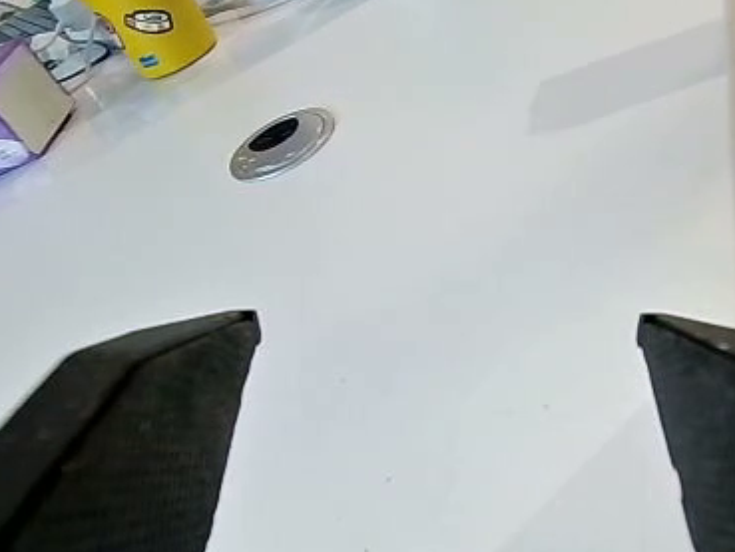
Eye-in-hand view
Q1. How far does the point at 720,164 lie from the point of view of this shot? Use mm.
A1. 170

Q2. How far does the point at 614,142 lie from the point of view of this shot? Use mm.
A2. 201

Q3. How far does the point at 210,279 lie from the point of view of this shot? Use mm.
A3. 253

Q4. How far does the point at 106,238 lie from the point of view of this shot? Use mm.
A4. 327

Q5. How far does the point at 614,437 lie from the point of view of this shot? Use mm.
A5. 128

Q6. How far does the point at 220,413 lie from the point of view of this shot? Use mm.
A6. 88

